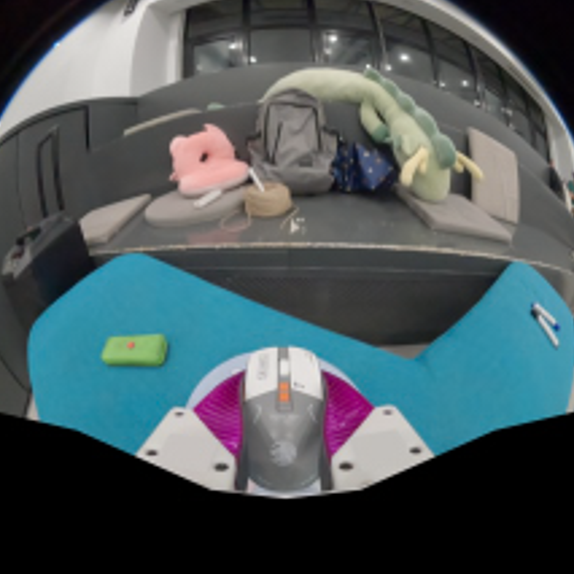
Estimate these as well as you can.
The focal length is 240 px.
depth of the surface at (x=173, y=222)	66.0 cm
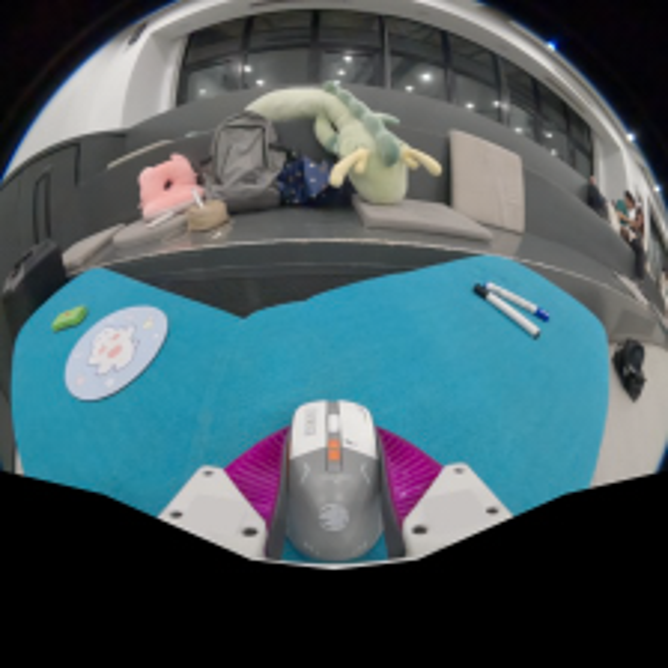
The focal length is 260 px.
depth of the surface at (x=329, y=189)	96.8 cm
